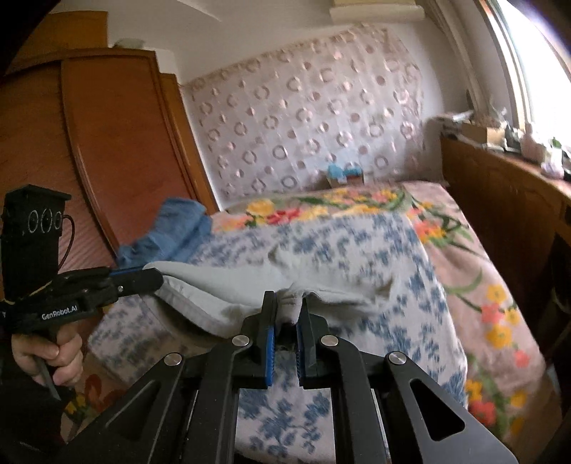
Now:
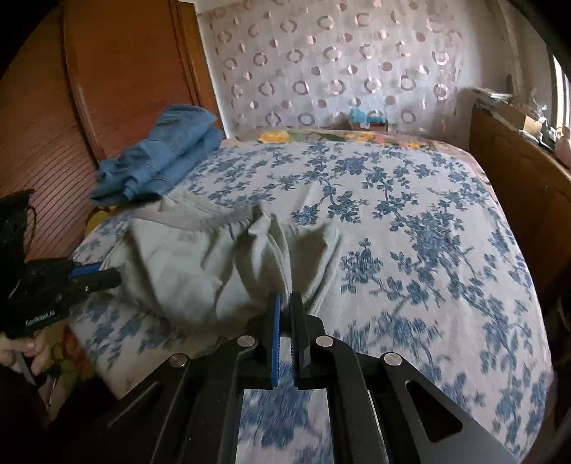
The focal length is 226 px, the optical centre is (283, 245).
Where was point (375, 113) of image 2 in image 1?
[351, 165]
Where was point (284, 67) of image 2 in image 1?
[263, 134]
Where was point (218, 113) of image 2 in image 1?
[208, 184]
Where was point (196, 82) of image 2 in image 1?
[186, 160]
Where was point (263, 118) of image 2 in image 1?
[250, 186]
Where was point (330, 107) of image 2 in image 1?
[309, 167]
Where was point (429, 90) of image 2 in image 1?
[396, 131]
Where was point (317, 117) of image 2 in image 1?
[298, 178]
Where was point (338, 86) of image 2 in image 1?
[313, 145]
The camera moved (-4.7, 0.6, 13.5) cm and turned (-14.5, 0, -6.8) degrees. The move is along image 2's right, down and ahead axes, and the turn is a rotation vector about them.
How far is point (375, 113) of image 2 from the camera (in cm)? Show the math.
In image 1: (351, 165)
Lens distortion: too large to triangulate
Depth ≈ 150.7 cm
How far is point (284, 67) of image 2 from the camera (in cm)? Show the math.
In image 1: (263, 134)
Lens distortion: too large to triangulate
Depth ≈ 145.1 cm
